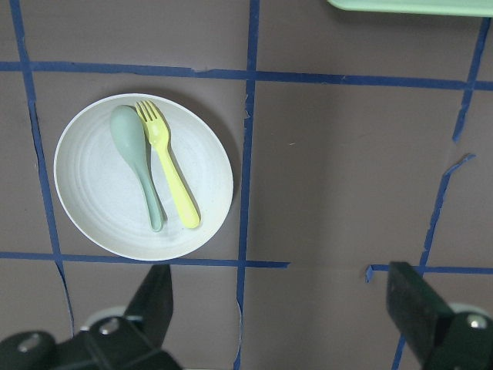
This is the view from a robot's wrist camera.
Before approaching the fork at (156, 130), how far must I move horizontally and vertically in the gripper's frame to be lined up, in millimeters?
left 123, then up 46
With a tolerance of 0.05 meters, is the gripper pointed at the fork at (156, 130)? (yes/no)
No
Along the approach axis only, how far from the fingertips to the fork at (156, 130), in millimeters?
251
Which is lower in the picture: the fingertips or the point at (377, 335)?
The point at (377, 335)
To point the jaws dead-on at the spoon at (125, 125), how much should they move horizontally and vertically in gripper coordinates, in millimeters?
left 152, then up 53
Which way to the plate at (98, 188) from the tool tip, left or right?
left
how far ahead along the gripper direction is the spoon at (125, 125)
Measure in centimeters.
24
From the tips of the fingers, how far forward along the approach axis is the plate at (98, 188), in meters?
0.27
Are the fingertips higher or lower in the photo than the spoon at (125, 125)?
Lower
